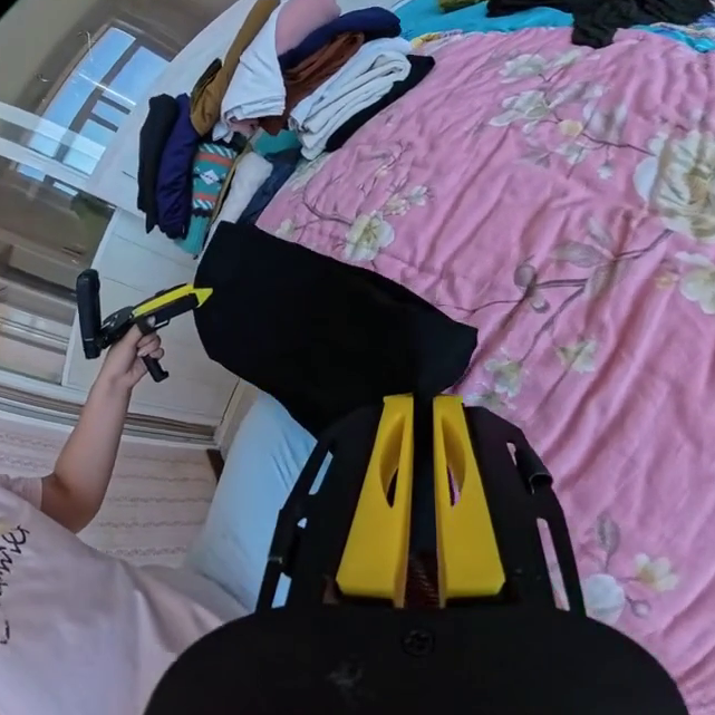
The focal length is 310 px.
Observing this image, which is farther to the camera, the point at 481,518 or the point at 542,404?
the point at 542,404

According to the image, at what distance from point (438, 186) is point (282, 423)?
0.40m

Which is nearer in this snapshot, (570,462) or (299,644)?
(299,644)

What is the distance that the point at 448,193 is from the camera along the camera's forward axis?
345mm

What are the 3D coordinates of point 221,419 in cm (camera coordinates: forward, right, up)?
(175.9, -81.6, -34.6)

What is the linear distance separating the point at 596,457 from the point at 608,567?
85 millimetres

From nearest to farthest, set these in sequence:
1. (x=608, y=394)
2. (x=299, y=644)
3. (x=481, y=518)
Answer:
(x=299, y=644) → (x=481, y=518) → (x=608, y=394)

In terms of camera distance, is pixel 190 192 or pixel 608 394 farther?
pixel 190 192

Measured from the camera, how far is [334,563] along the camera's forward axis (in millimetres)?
59

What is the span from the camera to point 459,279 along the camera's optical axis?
301mm

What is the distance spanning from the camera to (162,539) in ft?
3.26

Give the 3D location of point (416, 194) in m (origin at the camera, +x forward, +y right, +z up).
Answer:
(0.377, 0.069, 0.215)

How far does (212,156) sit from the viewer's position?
2.037 feet

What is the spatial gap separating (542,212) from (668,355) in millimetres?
187

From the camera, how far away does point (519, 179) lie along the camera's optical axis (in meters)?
0.29

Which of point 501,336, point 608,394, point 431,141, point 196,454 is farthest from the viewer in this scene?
point 196,454

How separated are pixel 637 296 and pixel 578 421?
11.6 centimetres

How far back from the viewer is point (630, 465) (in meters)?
0.15

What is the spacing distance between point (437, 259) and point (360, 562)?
31.9cm

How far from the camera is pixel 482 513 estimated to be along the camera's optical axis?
64mm

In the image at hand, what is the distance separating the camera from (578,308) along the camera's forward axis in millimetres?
217

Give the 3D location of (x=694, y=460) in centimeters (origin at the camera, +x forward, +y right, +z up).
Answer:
(12.0, 22.7, -6.4)

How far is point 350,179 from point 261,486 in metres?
0.50
